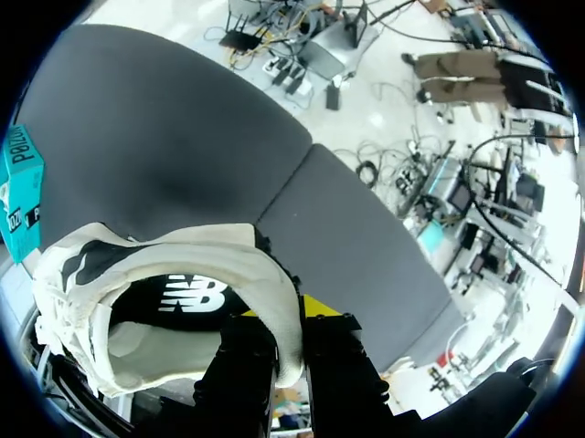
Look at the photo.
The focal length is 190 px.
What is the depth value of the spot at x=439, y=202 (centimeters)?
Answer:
About 119.0 centimeters from the camera.
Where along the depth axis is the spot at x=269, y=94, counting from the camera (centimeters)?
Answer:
Estimated at 81.0 centimeters.
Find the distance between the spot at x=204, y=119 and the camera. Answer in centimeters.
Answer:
It's about 26.7 centimeters away.
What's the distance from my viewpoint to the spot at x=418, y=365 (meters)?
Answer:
I'd say 1.240 meters.
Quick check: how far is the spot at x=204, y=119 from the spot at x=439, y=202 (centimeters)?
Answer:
Estimated: 158.8 centimeters.
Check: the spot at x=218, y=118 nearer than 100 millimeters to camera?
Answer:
Nope
